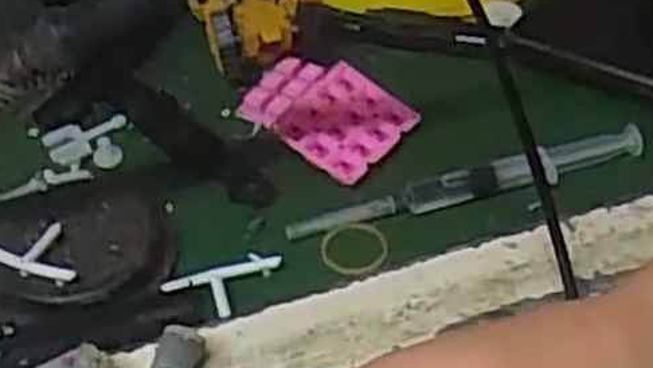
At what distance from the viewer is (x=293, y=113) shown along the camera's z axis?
0.510m

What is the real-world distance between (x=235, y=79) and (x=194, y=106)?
0.027m

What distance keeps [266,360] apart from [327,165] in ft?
0.411

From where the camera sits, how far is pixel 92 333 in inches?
17.47

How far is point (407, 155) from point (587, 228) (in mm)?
100

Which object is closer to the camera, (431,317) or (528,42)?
(431,317)

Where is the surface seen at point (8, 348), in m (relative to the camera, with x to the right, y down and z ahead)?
(-0.131, 0.068, 0.427)

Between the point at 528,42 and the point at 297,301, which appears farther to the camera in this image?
the point at 528,42

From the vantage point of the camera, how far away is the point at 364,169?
0.498 metres

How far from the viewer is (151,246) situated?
0.459m

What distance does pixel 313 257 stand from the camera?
464 mm

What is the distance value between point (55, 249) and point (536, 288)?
0.697 feet

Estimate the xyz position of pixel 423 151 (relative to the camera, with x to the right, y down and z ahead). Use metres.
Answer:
(0.048, -0.016, 0.508)

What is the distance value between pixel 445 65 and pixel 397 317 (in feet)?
0.649

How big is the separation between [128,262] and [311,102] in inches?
5.01

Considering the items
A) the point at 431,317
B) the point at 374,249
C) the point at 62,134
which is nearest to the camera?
the point at 431,317

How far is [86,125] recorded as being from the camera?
1.801 ft

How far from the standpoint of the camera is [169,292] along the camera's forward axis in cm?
44.4

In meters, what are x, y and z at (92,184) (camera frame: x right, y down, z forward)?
(-0.113, 0.001, 0.503)

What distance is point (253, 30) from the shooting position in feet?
1.828

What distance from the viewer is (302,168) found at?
49.9cm

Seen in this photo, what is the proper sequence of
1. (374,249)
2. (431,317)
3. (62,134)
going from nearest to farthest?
(431,317), (374,249), (62,134)
